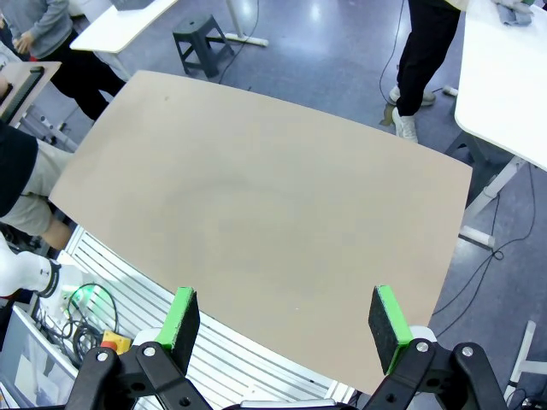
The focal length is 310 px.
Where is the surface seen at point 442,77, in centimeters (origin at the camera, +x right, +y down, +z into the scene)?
(121.4, -97.7, 188.1)

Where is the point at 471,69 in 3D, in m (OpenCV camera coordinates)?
(0.652, -0.472, 0.808)

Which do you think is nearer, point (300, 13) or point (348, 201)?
point (348, 201)

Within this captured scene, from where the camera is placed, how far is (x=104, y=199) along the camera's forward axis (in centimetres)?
83.5

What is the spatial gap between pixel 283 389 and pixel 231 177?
22.12 inches

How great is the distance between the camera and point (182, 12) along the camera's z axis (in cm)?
275.9

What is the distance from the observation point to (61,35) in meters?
1.302

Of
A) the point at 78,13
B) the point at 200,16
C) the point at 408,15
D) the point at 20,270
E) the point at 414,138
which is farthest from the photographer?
the point at 78,13

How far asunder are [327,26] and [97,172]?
7.297 ft

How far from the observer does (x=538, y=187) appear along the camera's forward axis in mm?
1441

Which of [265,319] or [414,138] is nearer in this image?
[265,319]

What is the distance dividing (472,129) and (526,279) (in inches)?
46.17

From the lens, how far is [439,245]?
631 millimetres

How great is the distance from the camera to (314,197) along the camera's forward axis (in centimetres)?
72.4

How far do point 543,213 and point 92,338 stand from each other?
2.320 metres

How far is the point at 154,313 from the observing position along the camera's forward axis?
823 mm

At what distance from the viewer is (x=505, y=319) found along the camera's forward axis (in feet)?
4.064

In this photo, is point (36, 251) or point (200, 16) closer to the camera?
point (36, 251)

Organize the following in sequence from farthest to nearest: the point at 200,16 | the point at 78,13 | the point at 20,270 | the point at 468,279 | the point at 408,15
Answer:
the point at 78,13 → the point at 408,15 → the point at 200,16 → the point at 468,279 → the point at 20,270

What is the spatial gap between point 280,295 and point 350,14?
260.9 centimetres

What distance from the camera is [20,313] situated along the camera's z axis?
0.817 metres

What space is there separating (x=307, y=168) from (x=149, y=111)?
579 mm

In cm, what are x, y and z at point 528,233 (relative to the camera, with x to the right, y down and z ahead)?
(146.8, 12.9, 136.4)
